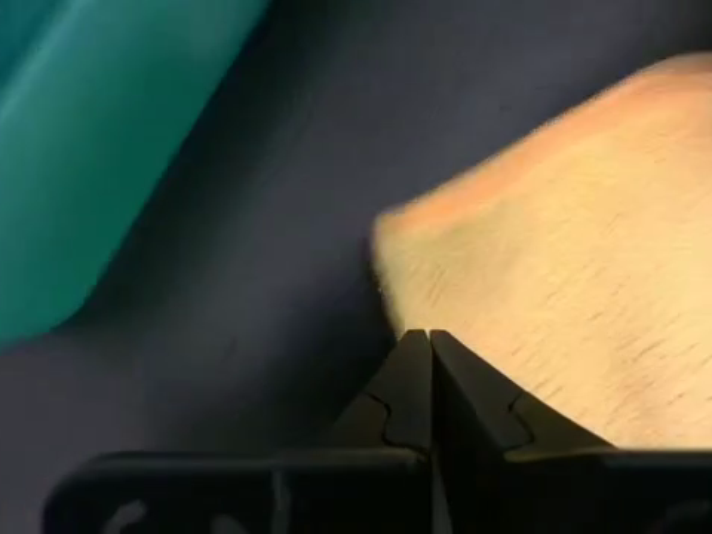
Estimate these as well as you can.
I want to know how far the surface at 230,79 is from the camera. The surface at 230,79 sits about 14.6cm away.
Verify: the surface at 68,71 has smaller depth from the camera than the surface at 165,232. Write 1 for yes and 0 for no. 1
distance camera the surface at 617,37 Around 15.4cm.
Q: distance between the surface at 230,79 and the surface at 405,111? About 5.3cm.
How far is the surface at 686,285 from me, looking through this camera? Estimated at 13.8cm.
